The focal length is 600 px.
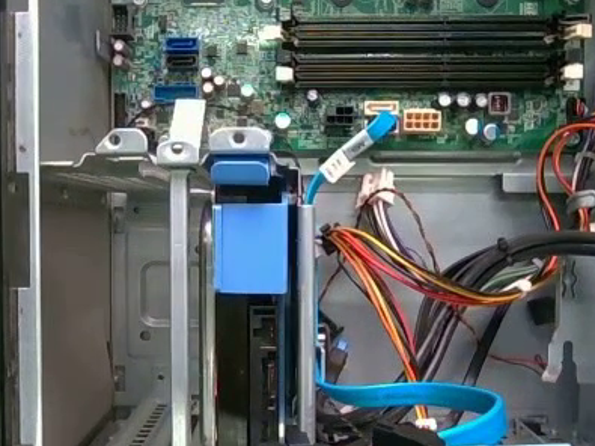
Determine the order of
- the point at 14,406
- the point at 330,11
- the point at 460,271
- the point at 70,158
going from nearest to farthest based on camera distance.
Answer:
the point at 14,406 < the point at 70,158 < the point at 460,271 < the point at 330,11

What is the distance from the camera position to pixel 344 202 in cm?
32.4

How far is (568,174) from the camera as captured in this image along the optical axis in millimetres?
316

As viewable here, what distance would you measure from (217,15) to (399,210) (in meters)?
0.14

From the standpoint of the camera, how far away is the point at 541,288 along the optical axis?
325 millimetres

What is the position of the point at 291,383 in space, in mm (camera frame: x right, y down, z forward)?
(-2, 49, 181)

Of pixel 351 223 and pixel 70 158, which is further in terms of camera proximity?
pixel 351 223

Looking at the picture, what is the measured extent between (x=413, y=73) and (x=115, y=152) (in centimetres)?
18.4

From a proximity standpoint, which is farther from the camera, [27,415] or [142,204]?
[142,204]

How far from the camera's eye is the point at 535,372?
0.33 meters

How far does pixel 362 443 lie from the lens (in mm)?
264

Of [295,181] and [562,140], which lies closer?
[295,181]

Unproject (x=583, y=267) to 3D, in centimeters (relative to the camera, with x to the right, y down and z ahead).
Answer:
(12.8, 2.0, 27.3)

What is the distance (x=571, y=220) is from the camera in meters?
0.30

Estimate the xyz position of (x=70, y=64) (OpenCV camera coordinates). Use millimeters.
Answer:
(-100, -70, 256)

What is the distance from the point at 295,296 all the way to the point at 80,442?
0.13m

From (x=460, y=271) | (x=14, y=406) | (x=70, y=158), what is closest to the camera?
(x=14, y=406)

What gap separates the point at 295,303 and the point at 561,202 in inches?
7.76

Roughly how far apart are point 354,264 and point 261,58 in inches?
4.67

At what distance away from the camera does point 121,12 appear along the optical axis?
11.86 inches

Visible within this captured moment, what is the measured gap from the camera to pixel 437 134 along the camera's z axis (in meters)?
0.31

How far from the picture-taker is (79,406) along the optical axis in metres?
0.25

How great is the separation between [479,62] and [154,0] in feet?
0.56
